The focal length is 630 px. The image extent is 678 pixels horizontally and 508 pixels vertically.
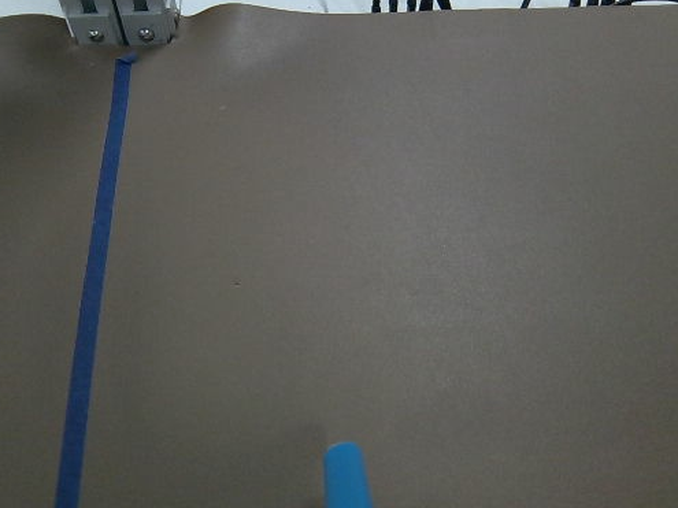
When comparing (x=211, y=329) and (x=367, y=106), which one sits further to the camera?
(x=367, y=106)

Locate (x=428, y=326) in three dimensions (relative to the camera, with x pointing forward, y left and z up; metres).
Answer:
(0.322, -0.045, -0.037)

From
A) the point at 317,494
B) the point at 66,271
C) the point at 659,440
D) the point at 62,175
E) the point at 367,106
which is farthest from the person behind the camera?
the point at 367,106

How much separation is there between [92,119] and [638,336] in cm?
33.3

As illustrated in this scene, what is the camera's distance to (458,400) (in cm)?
30.3

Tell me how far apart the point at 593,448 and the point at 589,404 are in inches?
0.82

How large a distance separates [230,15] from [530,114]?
8.46 inches

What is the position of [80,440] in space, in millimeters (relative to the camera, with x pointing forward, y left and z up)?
(282, 118, -85)

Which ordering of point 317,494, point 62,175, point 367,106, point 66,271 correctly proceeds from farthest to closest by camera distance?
1. point 367,106
2. point 62,175
3. point 66,271
4. point 317,494

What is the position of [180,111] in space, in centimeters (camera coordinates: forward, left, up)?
(39.1, 9.9, 8.9)

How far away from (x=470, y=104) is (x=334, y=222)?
127 mm

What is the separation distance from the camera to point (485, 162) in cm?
38.2

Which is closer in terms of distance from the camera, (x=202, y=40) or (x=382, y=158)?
(x=382, y=158)

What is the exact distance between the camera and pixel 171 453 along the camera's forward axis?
281mm

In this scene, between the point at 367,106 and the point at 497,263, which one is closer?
the point at 497,263

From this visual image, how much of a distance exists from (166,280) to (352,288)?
3.86 inches

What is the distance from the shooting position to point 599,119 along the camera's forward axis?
15.93 inches

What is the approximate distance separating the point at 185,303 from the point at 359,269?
0.305ft

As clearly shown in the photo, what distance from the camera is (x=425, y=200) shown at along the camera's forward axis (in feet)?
1.195

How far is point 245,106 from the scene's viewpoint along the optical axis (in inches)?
15.60

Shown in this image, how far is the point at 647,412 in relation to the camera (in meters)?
0.305

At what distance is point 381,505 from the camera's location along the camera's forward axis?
0.904 feet

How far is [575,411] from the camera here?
30.3cm
